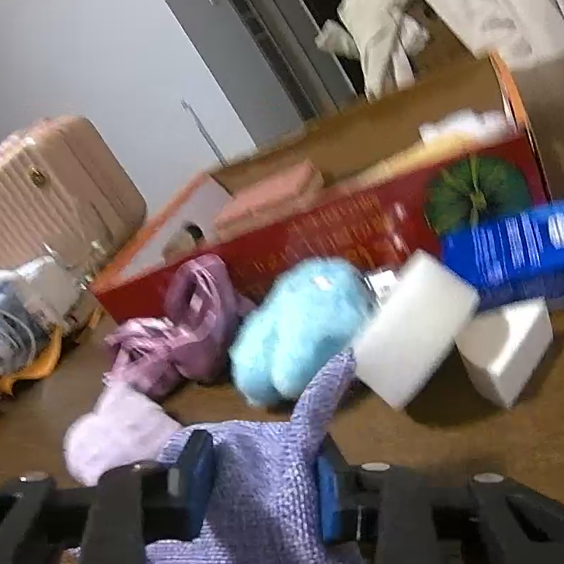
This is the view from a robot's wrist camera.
From one end to the other, the white foam block seen at (412, 332) is roughly 55 millimetres.
The real width of the white foam block seen at (412, 332) is roughly 31 millimetres.
The camera's distance to the blue carton comes out to 214 millimetres.
From the look of it, the blue plush is 249 millimetres from the camera.
As the crow flies, the white foam block seen at (412, 332) to the blue carton seen at (537, 253) is 81 millimetres.
